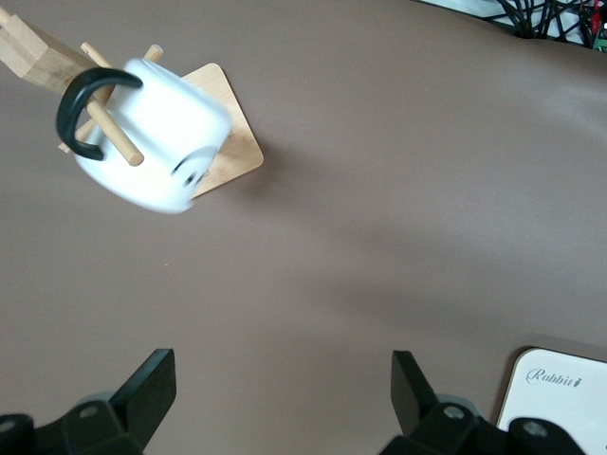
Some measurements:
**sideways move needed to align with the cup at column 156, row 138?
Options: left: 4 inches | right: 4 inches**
left: 4 inches

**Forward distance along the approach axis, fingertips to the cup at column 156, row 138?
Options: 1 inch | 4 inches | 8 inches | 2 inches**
4 inches

